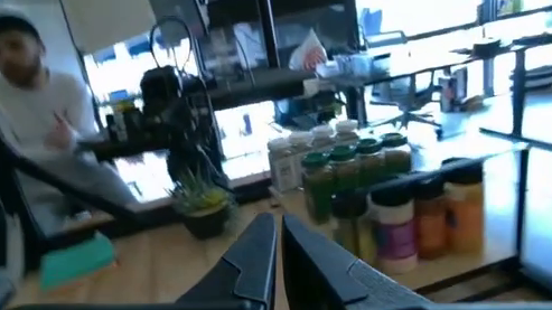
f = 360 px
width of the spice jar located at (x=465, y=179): 0.043 metres
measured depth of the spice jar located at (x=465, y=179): 0.417 metres
